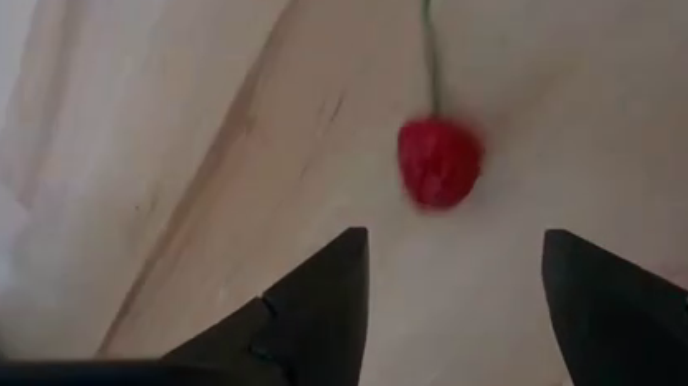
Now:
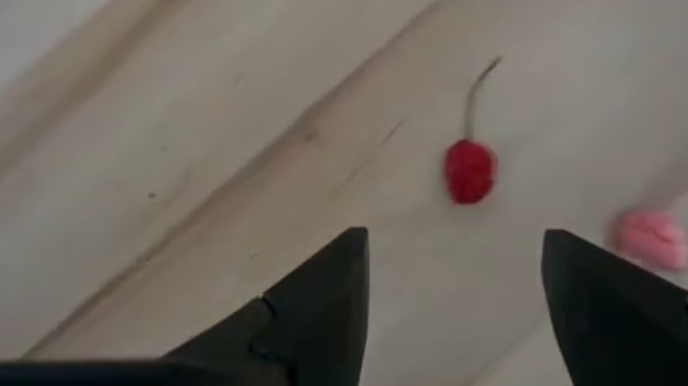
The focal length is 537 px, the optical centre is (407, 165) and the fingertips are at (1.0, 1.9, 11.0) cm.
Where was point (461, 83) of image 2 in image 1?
[405, 34]
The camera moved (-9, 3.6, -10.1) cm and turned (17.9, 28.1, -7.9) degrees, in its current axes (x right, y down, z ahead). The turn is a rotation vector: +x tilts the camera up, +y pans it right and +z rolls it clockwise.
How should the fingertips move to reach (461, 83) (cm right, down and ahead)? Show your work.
In image 1: (405, 34)
Lens distortion: small
Without the rotation = (405, 34) rotated by (-17.9, -28.1, 7.9) degrees = (129, 183)
Disparity in x = 129 - 461 = -332 px
Pixels from centre = 129 - 407 = -278 px
Depth = (focal length * move right - pixels from centre * move ahead) / disparity = (537 * (-9) - (-278) * (-10.1)) / (-332) = (-4833 - 2807.8) / (-332) = -7640.8 / (-332) = 23.0 cm
Right of the camera = (x - centre x) * depth / focal length = (461 - 407) * 23.0 / 537 = 2.3 cm
Down from the camera = (y - centre y) * depth / focal length = (83 - 165) * 23.0 / 537 = -3.5 cm
Offset = (right, down, depth) - fingertips = (2.3, -3.5, 23.0) - (1.0, 1.9, 11.0) = (1.3, -5.4, 12.0) cm
Would closing now pinch that exact spot? no
